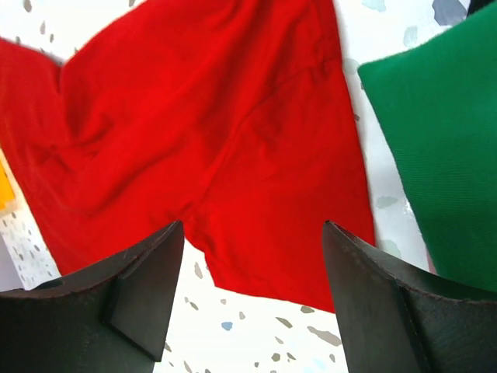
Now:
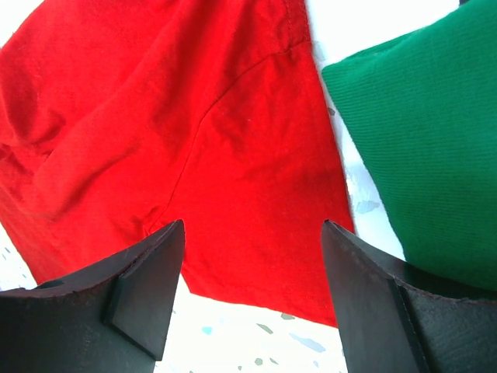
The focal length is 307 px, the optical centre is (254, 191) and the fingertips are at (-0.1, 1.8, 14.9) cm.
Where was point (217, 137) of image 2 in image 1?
[253, 140]
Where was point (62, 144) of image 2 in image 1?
[108, 145]
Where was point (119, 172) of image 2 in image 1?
[160, 171]
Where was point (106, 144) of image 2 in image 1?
[150, 145]
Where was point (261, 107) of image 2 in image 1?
[295, 113]
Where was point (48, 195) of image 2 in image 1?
[89, 192]
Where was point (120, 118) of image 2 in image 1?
[167, 122]
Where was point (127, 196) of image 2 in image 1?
[164, 193]
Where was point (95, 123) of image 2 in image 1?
[143, 126]
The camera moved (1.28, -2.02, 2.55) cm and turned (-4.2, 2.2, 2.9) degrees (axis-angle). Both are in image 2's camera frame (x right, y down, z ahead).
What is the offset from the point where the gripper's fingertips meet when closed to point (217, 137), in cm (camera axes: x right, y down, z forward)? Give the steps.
Same point in image 1: (253, 140)
Lens distortion: small
Corrected for the turn = (253, 140) rotated by (4.2, -2.2, -2.9) degrees = (238, 117)
Shift in x = 238 - 217 = 21 px
Pixels from centre = 238 - 254 = -16 px
Depth = (focal length · move right - pixels from centre · move ahead) / shift = (307 · 1.28 - (-16) · 2.55) / 21 = (392.96 - (-40.8)) / 21 = 433.76 / 21 = 20.7 cm
Right of the camera = (x - centre x) · depth / focal length = (217 - 254) · 20.7 / 307 = -2.5 cm
Down from the camera = (y - centre y) · depth / focal length = (137 - 191) · 20.7 / 307 = -3.6 cm
Offset = (right, down, depth) - fingertips = (-2.5, -3.6, 20.7) - (-0.1, 1.8, 14.9) = (-2.4, -5.4, 5.8) cm
Between the fingers? no
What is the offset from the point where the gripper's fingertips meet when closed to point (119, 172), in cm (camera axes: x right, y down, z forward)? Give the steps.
Same point in image 1: (160, 171)
Lens distortion: small
Corrected for the turn = (160, 171) rotated by (4.2, -2.2, -2.9) degrees = (145, 153)
Shift in x = 145 - 119 = 26 px
Pixels from centre = 145 - 254 = -109 px
Depth = (focal length · move right - pixels from centre · move ahead) / shift = (307 · 1.28 - (-109) · 2.55) / 26 = (392.96 - (-277.95)) / 26 = 670.91 / 26 = 25.8 cm
Right of the camera = (x - centre x) · depth / focal length = (119 - 254) · 25.8 / 307 = -11.3 cm
Down from the camera = (y - centre y) · depth / focal length = (172 - 191) · 25.8 / 307 = -1.6 cm
Offset = (right, down, depth) - fingertips = (-11.3, -1.6, 25.8) - (-0.1, 1.8, 14.9) = (-11.2, -3.4, 10.9) cm
Between the fingers? no
